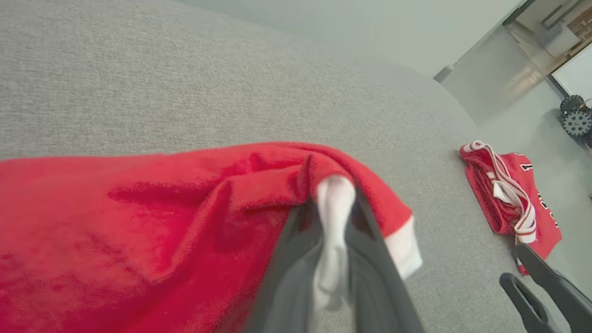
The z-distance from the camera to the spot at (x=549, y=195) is 66 inches.
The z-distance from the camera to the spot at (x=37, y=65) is 9 inches.
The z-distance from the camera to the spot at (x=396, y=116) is 17 inches.
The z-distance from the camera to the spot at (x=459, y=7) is 36 inches.
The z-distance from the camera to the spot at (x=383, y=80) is 19 inches.
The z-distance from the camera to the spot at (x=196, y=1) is 27 inches.
